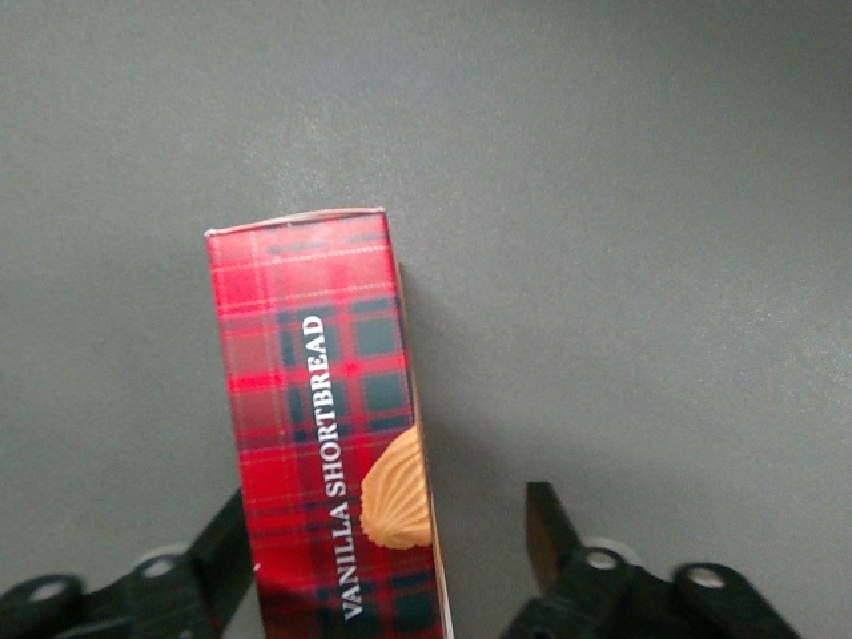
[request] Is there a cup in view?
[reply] No, there's no cup
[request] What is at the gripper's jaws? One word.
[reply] Box
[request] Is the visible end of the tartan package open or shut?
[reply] shut
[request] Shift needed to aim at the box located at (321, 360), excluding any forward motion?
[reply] left by 1.2 cm and up by 5.2 cm
